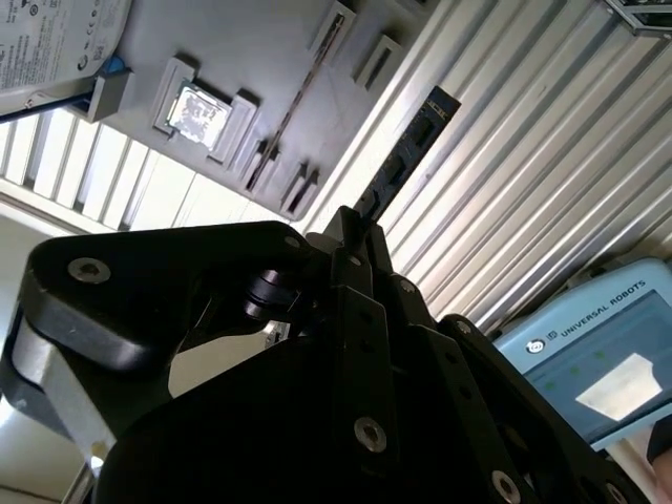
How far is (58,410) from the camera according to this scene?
2.71 inches

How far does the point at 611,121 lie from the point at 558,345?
0.650ft

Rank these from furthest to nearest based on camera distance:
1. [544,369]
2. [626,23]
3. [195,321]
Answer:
1. [544,369]
2. [626,23]
3. [195,321]

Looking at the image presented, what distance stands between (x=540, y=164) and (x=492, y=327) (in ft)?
0.555

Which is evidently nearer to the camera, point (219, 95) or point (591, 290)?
point (219, 95)

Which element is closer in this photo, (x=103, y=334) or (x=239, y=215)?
(x=103, y=334)

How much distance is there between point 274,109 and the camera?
0.993ft

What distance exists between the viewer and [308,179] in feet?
1.053

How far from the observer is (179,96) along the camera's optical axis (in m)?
0.287

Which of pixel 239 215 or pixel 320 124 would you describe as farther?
pixel 239 215

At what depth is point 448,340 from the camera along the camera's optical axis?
99mm

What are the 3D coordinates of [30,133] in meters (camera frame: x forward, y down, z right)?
(0.318, -0.091, -0.235)

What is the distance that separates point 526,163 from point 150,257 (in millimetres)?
322

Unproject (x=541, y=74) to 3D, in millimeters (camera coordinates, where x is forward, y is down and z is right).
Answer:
(297, -128, 149)

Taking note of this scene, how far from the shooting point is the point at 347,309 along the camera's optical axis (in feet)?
0.297

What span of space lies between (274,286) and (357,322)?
2.7 cm

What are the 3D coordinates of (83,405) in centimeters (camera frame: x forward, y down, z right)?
(6.3, 2.4, -3.9)

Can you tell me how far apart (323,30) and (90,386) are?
0.844ft

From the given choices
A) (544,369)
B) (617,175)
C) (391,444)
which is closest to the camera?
(391,444)

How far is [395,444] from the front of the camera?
6.4cm

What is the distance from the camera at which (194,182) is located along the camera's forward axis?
33.8 cm

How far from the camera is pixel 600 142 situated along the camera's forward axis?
0.322 metres

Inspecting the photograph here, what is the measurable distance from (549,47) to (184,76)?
0.835 feet
